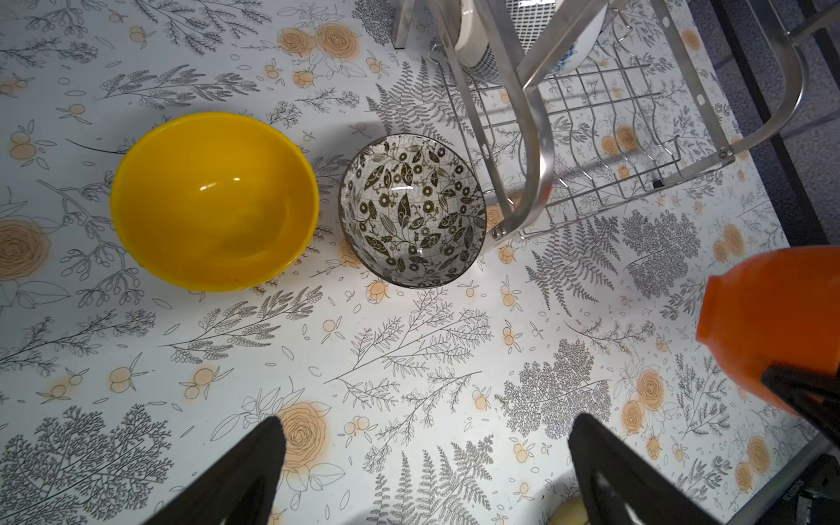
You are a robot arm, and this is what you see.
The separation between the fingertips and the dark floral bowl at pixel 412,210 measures 8 in.
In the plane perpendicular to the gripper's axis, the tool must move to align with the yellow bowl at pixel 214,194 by 6 in left and 1 in up.
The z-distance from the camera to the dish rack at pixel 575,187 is 14 in.
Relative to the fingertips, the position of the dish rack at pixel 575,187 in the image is higher.
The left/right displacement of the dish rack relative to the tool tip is 7 in right.
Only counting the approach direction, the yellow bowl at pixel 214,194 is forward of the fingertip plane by 6 in.
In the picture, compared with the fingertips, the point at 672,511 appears lower.
